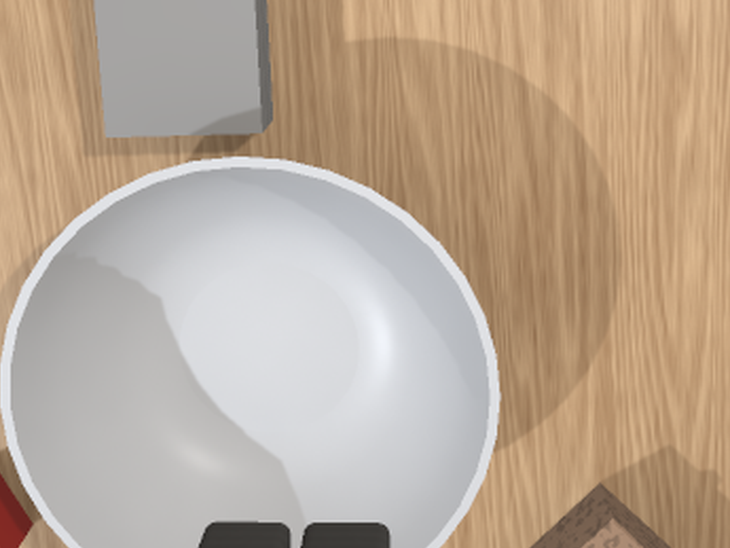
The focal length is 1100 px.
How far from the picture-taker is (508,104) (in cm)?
35.2

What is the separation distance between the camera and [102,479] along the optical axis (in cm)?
36.4

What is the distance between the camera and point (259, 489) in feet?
1.25

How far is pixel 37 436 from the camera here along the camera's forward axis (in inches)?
13.67

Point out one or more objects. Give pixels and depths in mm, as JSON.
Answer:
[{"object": "bowl", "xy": [246, 371], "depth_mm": 378}]

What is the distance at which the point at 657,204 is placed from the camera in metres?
0.36

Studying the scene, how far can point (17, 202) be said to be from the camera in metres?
0.37

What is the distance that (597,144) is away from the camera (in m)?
0.35
